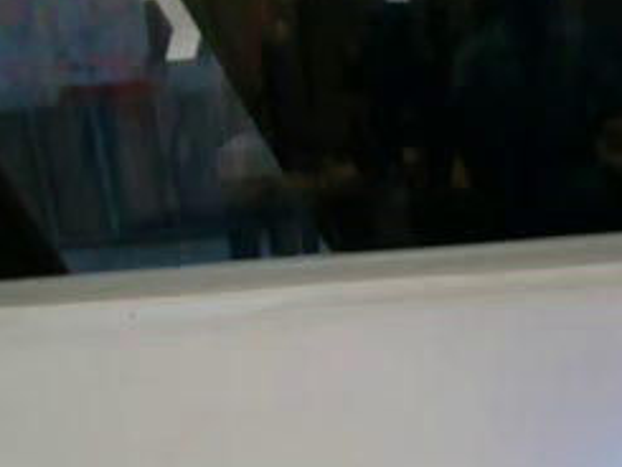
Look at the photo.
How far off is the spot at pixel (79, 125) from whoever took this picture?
~63.8 cm
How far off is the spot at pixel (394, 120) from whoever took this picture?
~61.5 cm
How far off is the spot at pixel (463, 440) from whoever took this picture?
~62.0 cm
